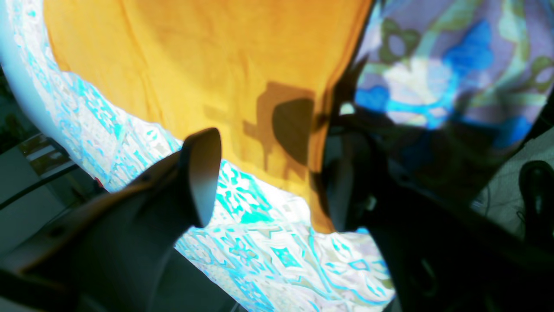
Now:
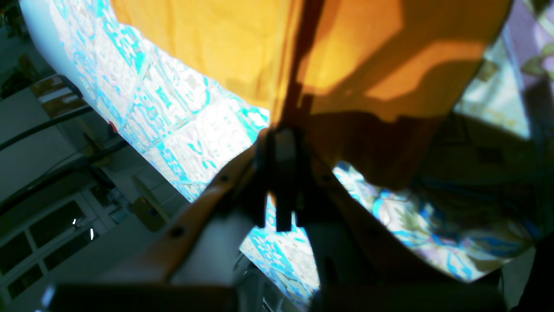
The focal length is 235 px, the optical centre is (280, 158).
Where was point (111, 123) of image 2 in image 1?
[96, 179]
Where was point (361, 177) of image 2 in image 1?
hidden
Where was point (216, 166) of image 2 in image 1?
hidden
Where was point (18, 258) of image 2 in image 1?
out of view
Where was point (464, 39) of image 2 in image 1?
[312, 134]
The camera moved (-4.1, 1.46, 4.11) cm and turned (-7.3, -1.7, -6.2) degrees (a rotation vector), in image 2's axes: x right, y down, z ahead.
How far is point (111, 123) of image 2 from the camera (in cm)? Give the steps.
Match in image 1: (96, 179)
Lens distortion: small
With the camera's turn undone = (96, 179) rotated by (7.3, 1.7, 6.2) degrees = (107, 130)
Shift in y = 130 − 123 = 7 px, too small to triangulate
Depth by eye ≈ 68.2 cm
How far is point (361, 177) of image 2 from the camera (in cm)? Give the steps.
Match in image 1: hidden, so can't triangulate
Depth by eye ≈ 15.1 cm
